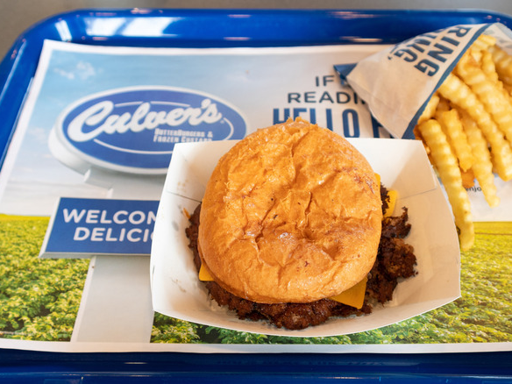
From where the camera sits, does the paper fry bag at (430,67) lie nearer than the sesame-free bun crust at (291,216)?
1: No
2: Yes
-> 1: No
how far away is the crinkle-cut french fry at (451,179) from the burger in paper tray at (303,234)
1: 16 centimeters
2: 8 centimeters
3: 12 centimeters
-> 3: 12 centimeters
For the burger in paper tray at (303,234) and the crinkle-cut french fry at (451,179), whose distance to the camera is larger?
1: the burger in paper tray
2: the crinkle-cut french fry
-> 2: the crinkle-cut french fry
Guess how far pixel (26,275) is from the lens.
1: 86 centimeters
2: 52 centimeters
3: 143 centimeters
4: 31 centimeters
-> 4: 31 centimeters
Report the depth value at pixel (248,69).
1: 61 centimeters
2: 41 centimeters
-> 2: 41 centimeters
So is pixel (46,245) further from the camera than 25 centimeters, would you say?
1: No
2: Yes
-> 2: Yes
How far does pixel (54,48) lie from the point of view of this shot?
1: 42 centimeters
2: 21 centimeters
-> 1: 42 centimeters
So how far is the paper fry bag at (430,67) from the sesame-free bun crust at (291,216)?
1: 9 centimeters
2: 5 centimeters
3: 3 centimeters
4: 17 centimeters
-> 4: 17 centimeters
